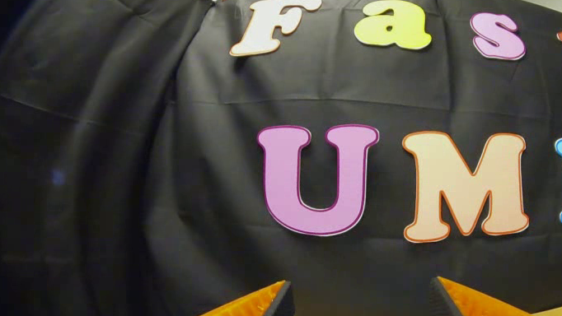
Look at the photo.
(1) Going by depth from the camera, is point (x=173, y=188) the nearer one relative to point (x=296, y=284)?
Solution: no
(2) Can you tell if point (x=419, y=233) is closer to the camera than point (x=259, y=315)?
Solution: no
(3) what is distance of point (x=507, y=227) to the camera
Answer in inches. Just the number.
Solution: 17.4
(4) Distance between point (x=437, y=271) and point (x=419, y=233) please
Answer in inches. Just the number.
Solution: 5.2
